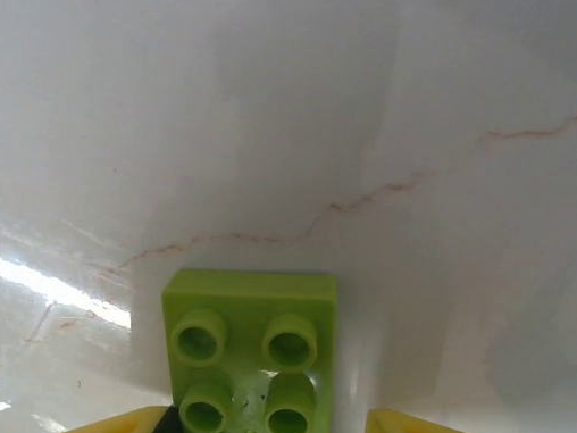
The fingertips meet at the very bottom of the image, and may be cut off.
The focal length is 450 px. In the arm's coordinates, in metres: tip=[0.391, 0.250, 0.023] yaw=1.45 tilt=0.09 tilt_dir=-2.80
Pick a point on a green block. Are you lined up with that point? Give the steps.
Green block: pixel (250, 335)
Spot straight below the gripper: (271, 426)
Error right in the picture ≈ -0.004 m
Error up in the picture ≈ 0.025 m
Picture right, in the arm's axes = (cos(yaw), sin(yaw)) = (cos(1.45), sin(1.45)) = (0.121, 0.993)
Picture up, in the arm's axes = (-sin(yaw), cos(yaw)) = (-0.993, 0.121)
Move = error right × picture right + error up × picture up = -0.004 × (0.121, 0.993) + 0.025 × (-0.993, 0.121) = (-0.025, -0.001) m
Goal = tip + move = (0.391, 0.250) + (-0.025, -0.001) = (0.366, 0.249) m
Length of the move = √((-0.025)² + (-0.001)²) = 0.025 m
Lined up (within 0.02 m)? 0.025 ≥ 0.02, so no
